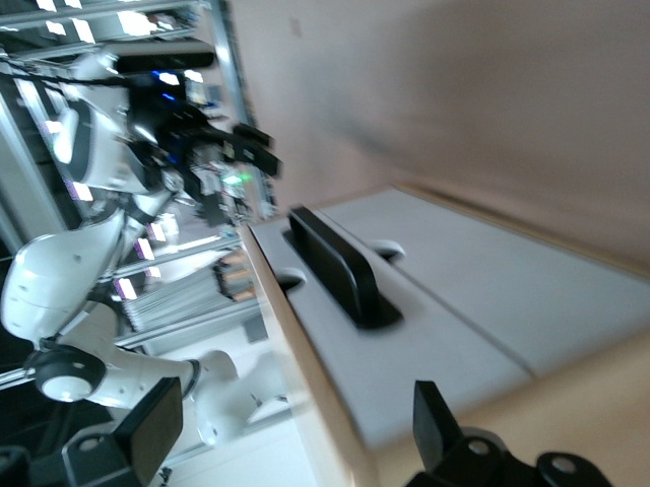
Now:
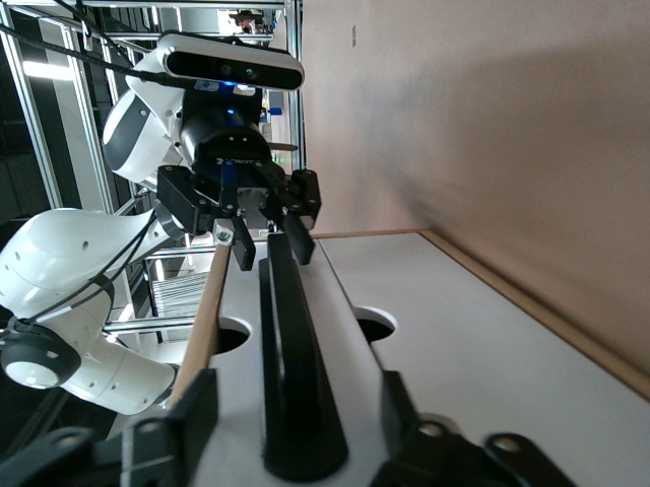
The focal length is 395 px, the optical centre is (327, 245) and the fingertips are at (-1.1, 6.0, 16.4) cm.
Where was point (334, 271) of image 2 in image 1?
[341, 226]
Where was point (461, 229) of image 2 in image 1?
[428, 178]
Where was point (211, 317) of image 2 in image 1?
[273, 271]
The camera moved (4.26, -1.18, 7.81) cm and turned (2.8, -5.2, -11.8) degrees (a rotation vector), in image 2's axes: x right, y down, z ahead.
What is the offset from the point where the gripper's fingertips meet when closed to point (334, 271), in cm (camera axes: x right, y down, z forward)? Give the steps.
Match in image 1: (341, 226)
Lens distortion: small
Corrected for the turn = (341, 226) rotated by (-2.8, 5.2, 11.8) degrees = (378, 252)
Shift in x = 378 − 334 = 44 px
Pixels from centre = 378 − 327 = 51 px
Depth = (focal length × move right − pixels from centre × move ahead) / shift = (395 × 4.26 − 51 × 7.81) / 44 = (1682.7 − 398.31) / 44 = 1284.39 / 44 = 29.2 cm
Right of the camera = (x − centre x) × depth / focal length = (334 − 327) × 29.2 / 395 = 0.5 cm
Down from the camera = (y − centre y) × depth / focal length = (271 − 245) × 29.2 / 395 = 1.9 cm
From the fingertips = (right, down, depth) − fingertips = (0.5, 1.9, 29.2) − (-1.1, 6.0, 16.4) = (1.6, -4.1, 12.8) cm
Between the fingers? no
